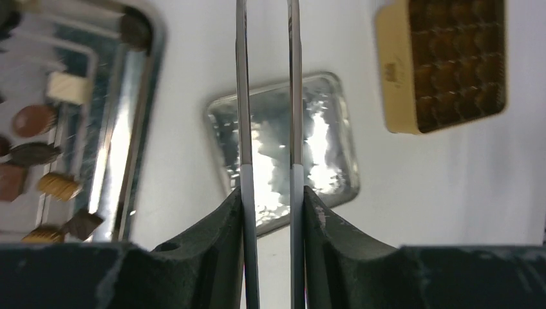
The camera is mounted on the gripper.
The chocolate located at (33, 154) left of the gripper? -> yes
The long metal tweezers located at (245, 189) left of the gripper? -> yes
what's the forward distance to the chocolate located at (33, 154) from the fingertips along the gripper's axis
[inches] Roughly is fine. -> 4 inches
